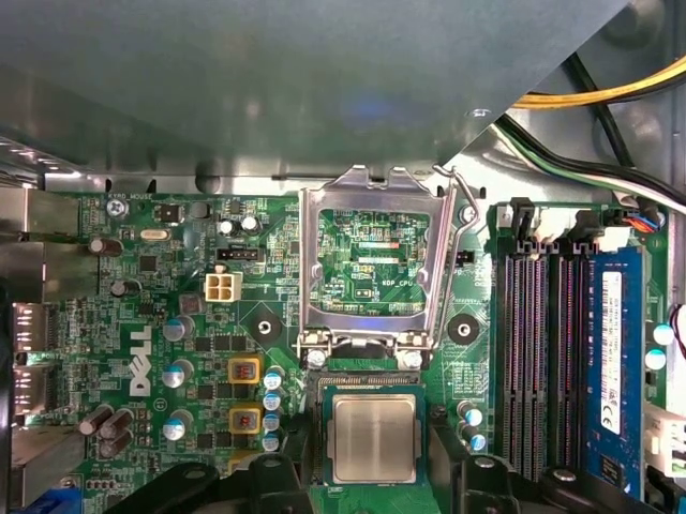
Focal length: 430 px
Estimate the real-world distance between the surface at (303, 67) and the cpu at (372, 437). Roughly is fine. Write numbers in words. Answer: Thirteen centimetres
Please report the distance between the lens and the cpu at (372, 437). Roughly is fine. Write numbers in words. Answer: Fifteen centimetres
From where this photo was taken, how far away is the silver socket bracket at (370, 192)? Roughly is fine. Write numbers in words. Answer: Thirteen centimetres
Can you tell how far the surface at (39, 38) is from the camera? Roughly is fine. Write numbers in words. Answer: Six centimetres
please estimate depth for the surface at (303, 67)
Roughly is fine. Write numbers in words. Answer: Seven centimetres
